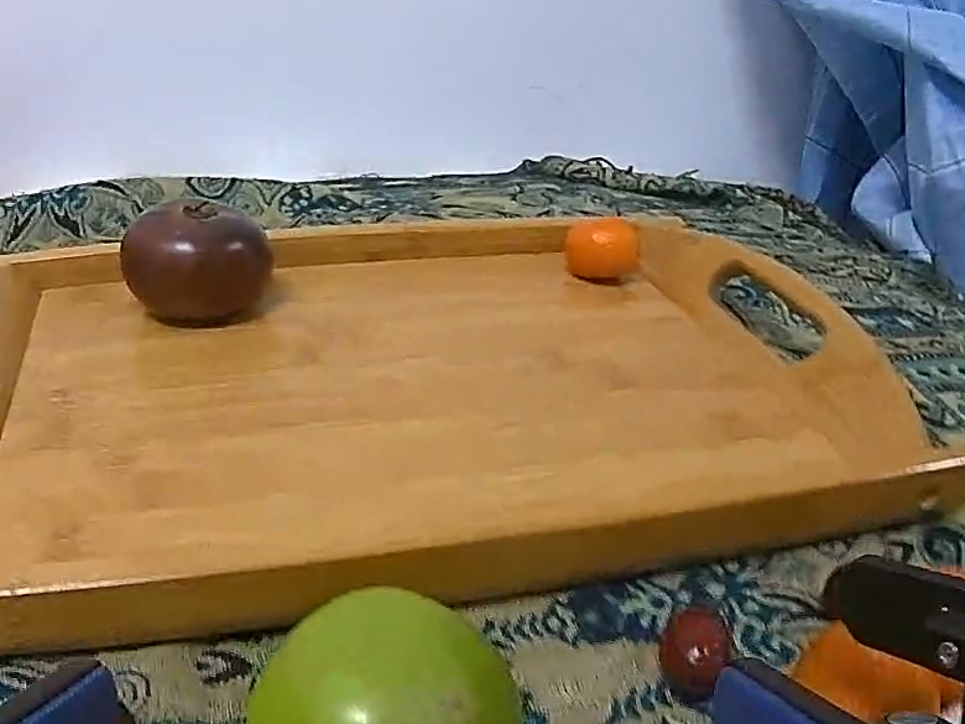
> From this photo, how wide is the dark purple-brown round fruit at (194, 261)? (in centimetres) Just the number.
6.6
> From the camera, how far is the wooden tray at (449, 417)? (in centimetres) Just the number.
33.2
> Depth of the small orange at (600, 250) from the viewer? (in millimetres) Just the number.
438
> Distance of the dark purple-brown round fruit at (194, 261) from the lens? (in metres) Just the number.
0.372
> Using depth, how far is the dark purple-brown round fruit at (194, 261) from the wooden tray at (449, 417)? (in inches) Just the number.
5.1
